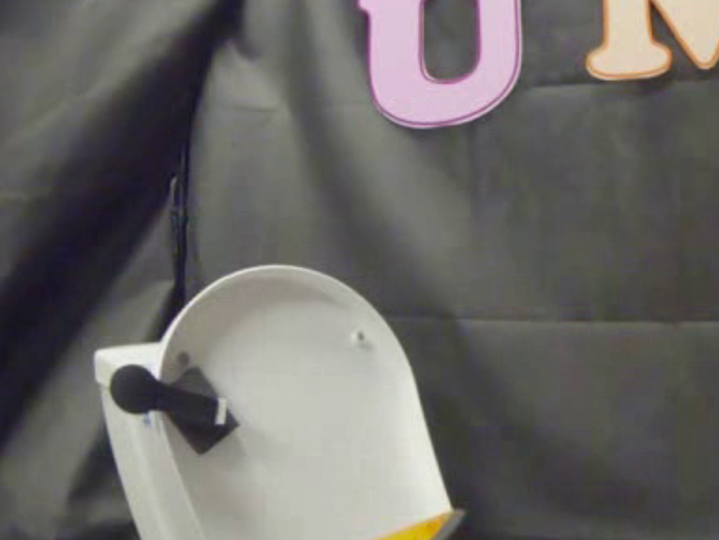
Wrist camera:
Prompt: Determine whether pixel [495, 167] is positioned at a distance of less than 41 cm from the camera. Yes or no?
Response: no

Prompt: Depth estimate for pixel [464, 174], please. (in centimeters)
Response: 82.0

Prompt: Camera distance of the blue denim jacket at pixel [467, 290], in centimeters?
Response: no blue denim jacket in this image

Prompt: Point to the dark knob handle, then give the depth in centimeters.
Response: [169, 404], 48.3 cm

